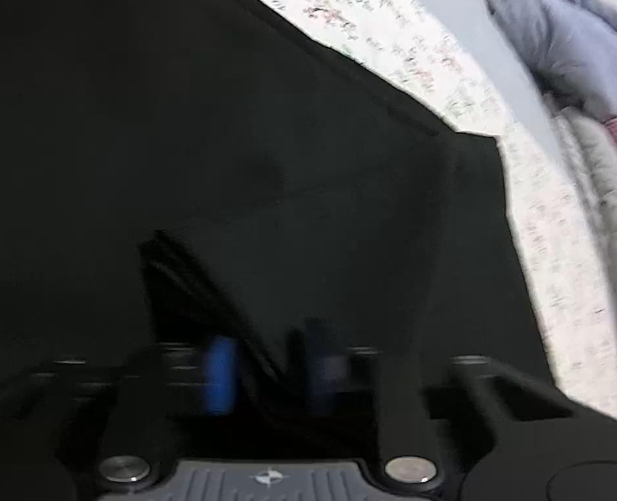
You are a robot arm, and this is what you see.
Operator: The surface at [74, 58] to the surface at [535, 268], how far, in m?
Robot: 0.39 metres
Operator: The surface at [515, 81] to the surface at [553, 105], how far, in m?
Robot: 0.27 metres
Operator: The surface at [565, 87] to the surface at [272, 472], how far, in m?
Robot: 1.02 metres
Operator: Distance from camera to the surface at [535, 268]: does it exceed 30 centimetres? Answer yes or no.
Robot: Yes
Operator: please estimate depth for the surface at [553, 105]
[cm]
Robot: 88 centimetres
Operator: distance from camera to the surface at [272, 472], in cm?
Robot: 6 centimetres
